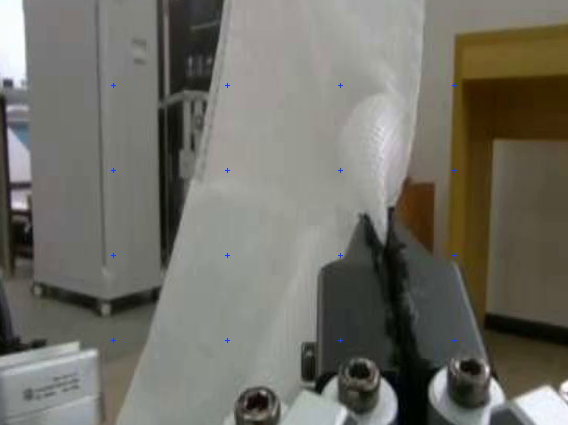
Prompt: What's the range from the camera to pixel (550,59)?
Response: 1.36 metres.

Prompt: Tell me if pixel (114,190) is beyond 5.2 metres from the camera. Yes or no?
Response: No.

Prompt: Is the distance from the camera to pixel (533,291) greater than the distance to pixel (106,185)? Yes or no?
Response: No.

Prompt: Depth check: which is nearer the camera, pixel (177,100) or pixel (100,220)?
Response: Pixel (100,220).

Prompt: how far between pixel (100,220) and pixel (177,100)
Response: 0.85 metres.

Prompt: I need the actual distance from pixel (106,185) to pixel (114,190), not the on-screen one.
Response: 0.04 metres.

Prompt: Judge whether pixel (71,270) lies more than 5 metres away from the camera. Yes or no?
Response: No.

